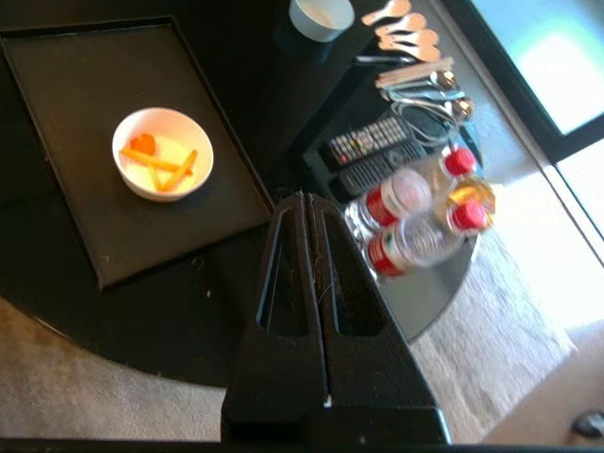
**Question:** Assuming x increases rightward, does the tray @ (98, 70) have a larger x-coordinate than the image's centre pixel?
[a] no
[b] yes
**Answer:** a

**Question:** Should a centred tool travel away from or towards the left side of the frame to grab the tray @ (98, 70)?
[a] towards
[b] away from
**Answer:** a

